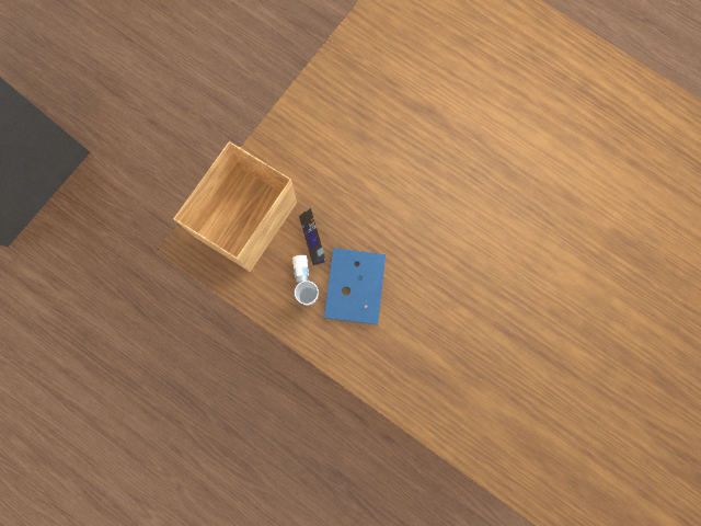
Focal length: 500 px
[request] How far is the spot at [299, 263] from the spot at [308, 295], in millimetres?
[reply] 78
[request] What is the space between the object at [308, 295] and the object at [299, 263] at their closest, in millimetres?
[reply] 8
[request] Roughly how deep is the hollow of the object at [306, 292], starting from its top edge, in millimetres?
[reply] 69
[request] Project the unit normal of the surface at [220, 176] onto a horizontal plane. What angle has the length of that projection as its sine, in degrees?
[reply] 90
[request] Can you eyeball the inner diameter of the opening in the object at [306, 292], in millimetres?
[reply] 49
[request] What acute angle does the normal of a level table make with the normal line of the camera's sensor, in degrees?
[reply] 11
